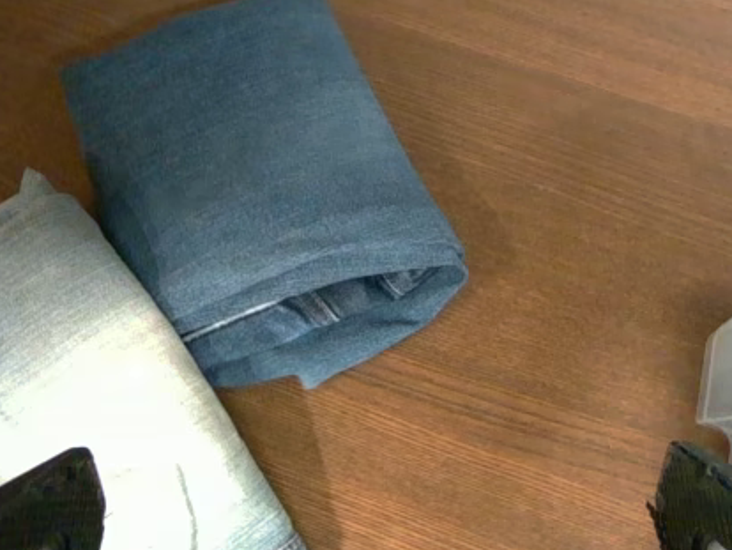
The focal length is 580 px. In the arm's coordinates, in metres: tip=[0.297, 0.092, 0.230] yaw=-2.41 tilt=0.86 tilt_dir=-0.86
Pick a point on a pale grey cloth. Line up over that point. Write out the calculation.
Pale grey cloth: pixel (20, 361)
Where the gripper would land: (370, 505)
Gap right in the image ≈ -0.179 m
Gap up in the image ≈ 0.064 m
Image right, in the arm's axes = (cos(yaw), sin(yaw)) = (cos(-2.41), sin(-2.41)) = (-0.744, -0.668)
Image up, in the arm's axes = (-sin(yaw), cos(yaw)) = (0.668, -0.744)
Move = gap right × image right + gap up × image up = -0.179 × (-0.744, -0.668) + 0.064 × (0.668, -0.744) = (0.176, 0.072) m
Target = tip + move = (0.297, 0.092) + (0.176, 0.072) = (0.473, 0.164) m
Distance to move = √(0.176² + 0.072²) = 0.190 m
Lined up before moving (within 0.02 m)? 0.190 ≥ 0.02, so no
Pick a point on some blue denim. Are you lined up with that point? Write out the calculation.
Blue denim: pixel (274, 225)
Where the gripper would land: (370, 505)
Gap right in the image ≈ -0.055 m
Gap up in the image ≈ 0.141 m
Image right, in the arm's axes = (cos(yaw), sin(yaw)) = (cos(-2.41), sin(-2.41)) = (-0.744, -0.668)
Image up, in the arm's axes = (-sin(yaw), cos(yaw)) = (0.668, -0.744)
Move = gap right × image right + gap up × image up = -0.055 × (-0.744, -0.668) + 0.141 × (0.668, -0.744) = (0.135, -0.068) m
Target = tip + move = (0.297, 0.092) + (0.135, -0.068) = (0.432, 0.024) m
Distance to move = √(0.135² + (-0.068)²) = 0.151 m
Lined up (within 0.02 m)? 0.151 ≥ 0.02, so no
